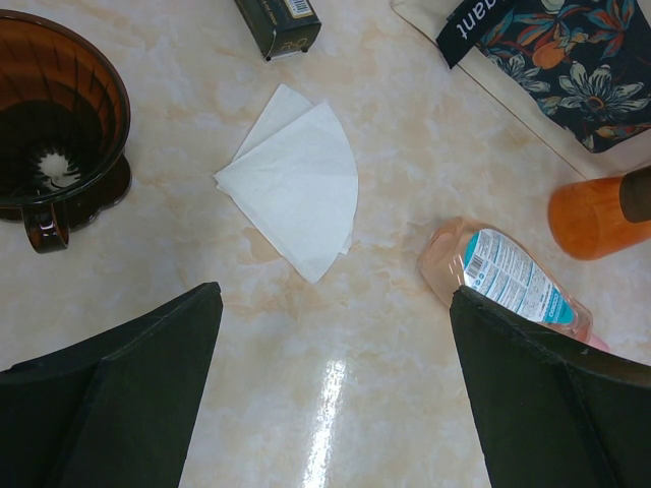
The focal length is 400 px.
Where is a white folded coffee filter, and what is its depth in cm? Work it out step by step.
Position in the image: (295, 183)
Edges: (253, 127), (352, 229)
Span in the image = √((352 - 253)² + (229 - 127)²) = 142 px
Real span ≈ 11.9 cm
Depth = focal length · real span / span in the image = 400 · 11.9 / 142 = 33.5 cm
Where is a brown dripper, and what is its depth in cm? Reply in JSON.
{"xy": [56, 112], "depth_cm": 24.7}
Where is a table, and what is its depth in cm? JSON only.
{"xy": [407, 153], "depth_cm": 38.5}
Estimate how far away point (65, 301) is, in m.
0.256
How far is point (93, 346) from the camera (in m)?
0.088
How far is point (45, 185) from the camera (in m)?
0.263
